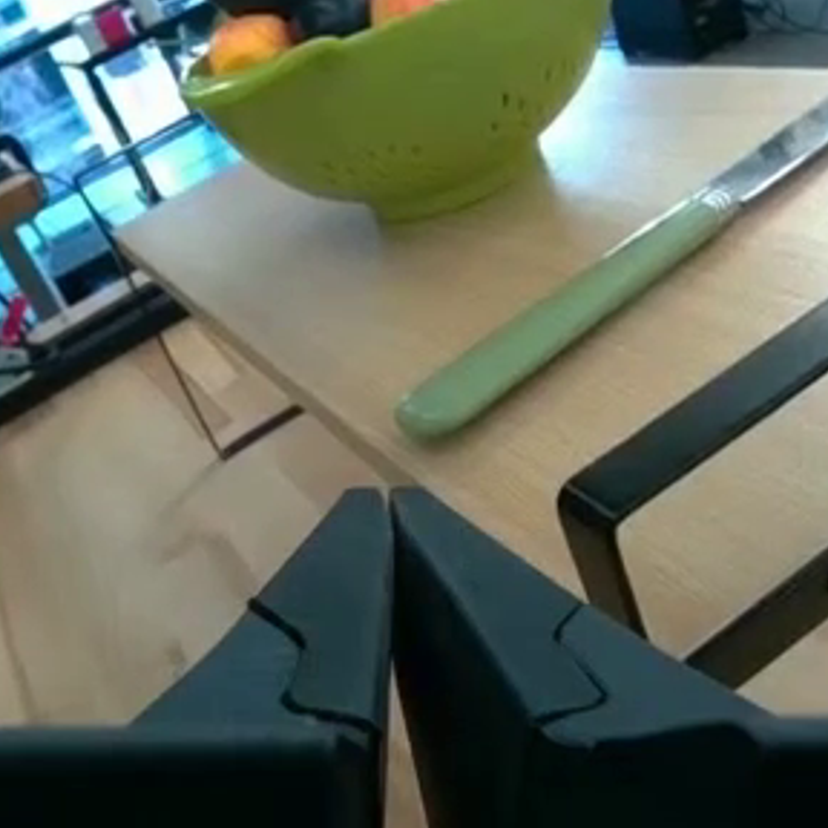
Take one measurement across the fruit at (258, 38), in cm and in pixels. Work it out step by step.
Actual size ~ 2.5 cm
Edges: (208, 51), (289, 31)
Apparent size = sqrt((289 - 208)**2 + (51 - 31)**2) = 83 px
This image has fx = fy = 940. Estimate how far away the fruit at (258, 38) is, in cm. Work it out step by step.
Depth = focal length * actual size / apparent size = 940 * 2.5 / 83 = 28.3 cm
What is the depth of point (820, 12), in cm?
306.8
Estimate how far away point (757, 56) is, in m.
3.028
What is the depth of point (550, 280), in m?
0.246
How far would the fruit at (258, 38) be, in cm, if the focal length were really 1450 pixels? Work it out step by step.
Depth = focal length * actual size / apparent size = 1450 * 2.5 / 83 = 43.7 cm
